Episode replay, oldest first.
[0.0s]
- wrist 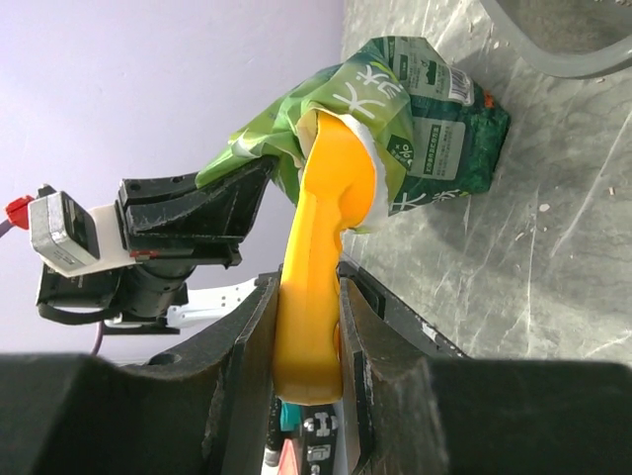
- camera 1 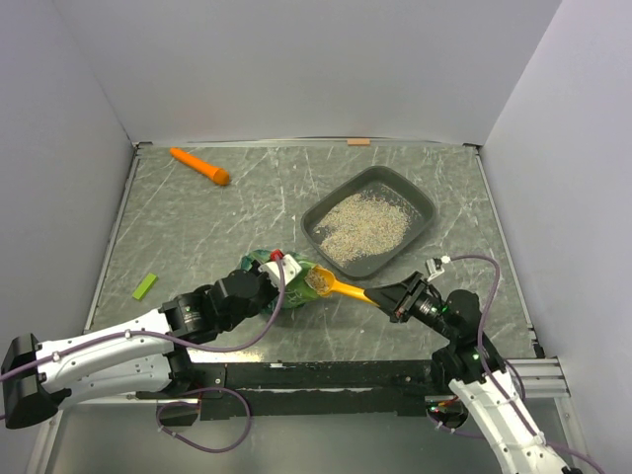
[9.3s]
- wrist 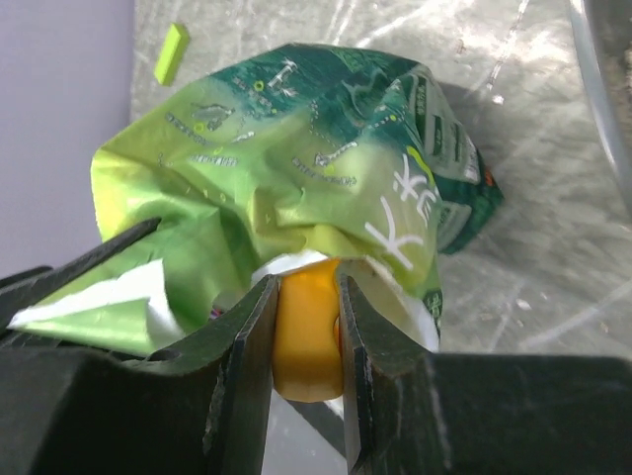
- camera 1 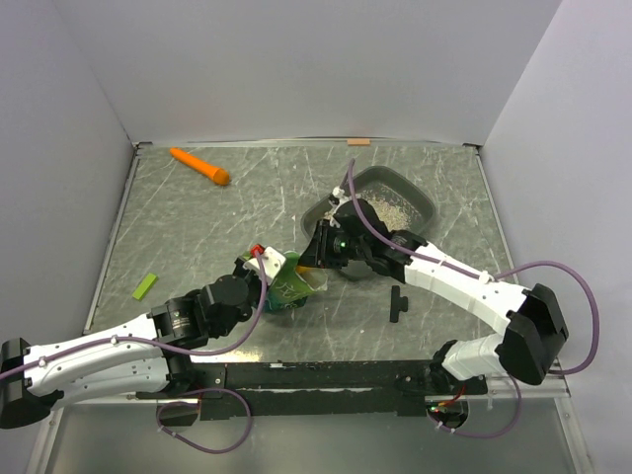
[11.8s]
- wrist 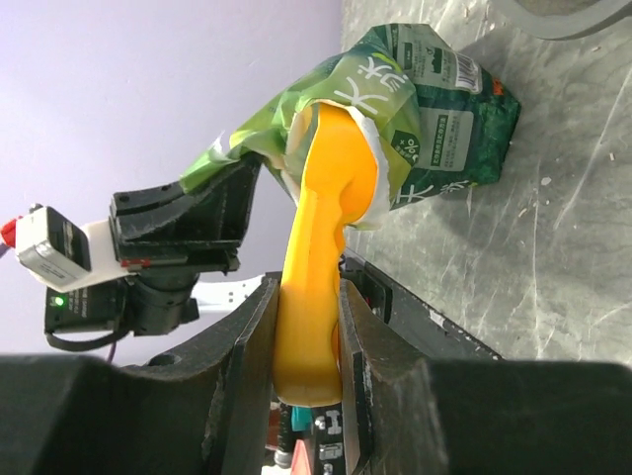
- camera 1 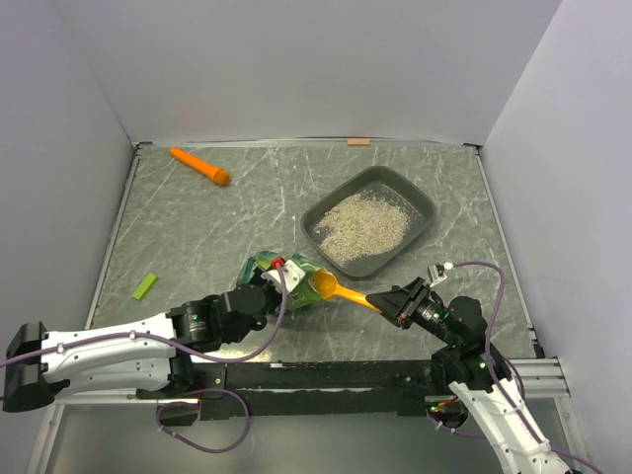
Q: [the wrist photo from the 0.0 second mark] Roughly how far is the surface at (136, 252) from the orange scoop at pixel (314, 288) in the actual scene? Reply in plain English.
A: Estimated: 0.201 m.
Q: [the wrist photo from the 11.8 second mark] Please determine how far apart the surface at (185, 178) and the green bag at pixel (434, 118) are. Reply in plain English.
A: Roughly 0.196 m in a straight line.
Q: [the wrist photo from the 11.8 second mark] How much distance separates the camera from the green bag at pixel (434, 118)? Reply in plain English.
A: I'd estimate 0.291 m.
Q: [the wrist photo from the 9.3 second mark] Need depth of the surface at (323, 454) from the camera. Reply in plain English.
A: It's about 0.438 m away.
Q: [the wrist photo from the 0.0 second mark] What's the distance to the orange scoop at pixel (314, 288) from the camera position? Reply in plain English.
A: Maybe 0.142 m.
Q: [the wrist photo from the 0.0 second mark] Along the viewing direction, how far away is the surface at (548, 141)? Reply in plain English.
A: The camera is 0.252 m from the surface at (548, 141).
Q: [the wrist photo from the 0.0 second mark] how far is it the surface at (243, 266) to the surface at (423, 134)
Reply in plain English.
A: Approximately 0.645 m.
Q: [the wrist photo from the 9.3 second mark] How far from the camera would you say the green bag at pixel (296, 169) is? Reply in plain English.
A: Approximately 0.179 m.
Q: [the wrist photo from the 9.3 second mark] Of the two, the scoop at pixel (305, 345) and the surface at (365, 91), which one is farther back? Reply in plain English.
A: I'd go with the surface at (365, 91).
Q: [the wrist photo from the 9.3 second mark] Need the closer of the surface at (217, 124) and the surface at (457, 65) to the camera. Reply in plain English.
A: The surface at (217, 124), by the look of it.
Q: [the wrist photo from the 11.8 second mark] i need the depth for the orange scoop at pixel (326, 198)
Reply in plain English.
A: Looks like 0.187 m.
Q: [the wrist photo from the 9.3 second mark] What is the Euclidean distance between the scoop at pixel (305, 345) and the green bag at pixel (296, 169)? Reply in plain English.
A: Roughly 0.090 m.
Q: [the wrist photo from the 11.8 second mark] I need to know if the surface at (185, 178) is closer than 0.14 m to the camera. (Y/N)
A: N
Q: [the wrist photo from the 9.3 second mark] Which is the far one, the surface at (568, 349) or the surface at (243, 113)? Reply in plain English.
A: The surface at (568, 349) is deeper.
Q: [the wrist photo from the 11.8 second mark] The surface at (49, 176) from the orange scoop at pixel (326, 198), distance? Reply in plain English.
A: Just about 0.788 m.
